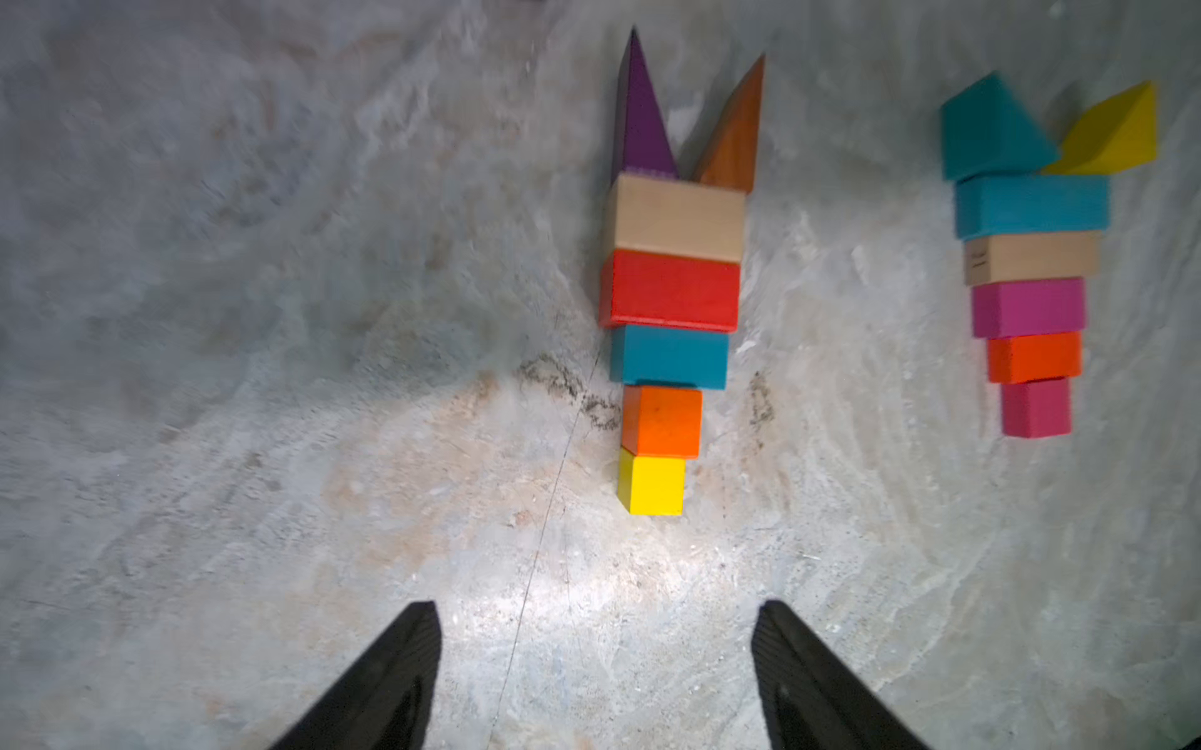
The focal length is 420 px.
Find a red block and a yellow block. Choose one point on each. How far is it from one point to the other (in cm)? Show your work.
Red block: at (657, 290), depth ≈ 18.2 cm
Yellow block: at (652, 477), depth ≈ 18.8 cm
Difference across the image ≈ 7.7 cm
Depth difference = 18.8 - 18.2 = 0.6 cm
Straight-line distance = √(difference across the image² + depth difference²) = √(7.7² + 0.6²) = 7.7 cm
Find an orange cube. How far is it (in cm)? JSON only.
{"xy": [660, 412], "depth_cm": 18.5}
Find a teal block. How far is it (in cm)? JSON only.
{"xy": [994, 142], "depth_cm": 21.5}
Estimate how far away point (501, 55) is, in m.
0.196
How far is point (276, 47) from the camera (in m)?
0.180
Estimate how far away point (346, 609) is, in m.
0.191
